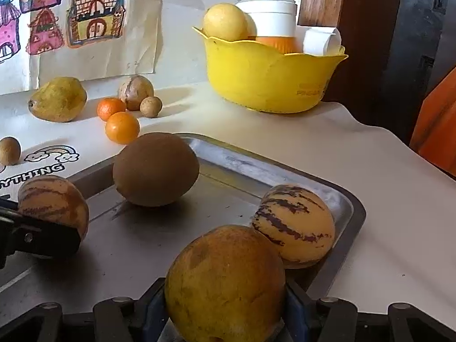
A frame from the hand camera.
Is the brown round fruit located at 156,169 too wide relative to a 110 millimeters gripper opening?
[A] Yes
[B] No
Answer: B
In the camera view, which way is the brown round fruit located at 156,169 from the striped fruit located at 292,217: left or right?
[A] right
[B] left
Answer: B
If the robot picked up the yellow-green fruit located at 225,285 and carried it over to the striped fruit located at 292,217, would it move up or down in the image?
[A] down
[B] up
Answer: B
